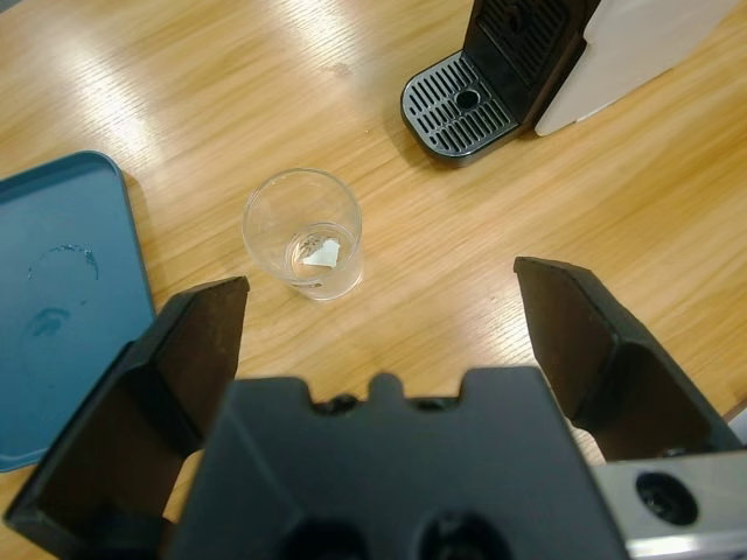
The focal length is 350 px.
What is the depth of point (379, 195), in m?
0.297
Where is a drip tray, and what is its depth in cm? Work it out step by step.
Position in the image: (455, 113)
Edge pixels: (425, 70), (480, 149)
Apparent size = √((480 - 425)² + (149 - 70)²) = 96 px
Actual size ≈ 8.1 cm
Depth = focal length × actual size / apparent size = 350 × 8.1 / 96 = 29.5 cm
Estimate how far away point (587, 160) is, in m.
0.303
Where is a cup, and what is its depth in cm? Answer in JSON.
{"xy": [301, 226], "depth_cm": 29.3}
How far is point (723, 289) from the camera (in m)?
0.285
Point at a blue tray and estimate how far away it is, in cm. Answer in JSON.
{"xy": [76, 300], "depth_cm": 27.9}
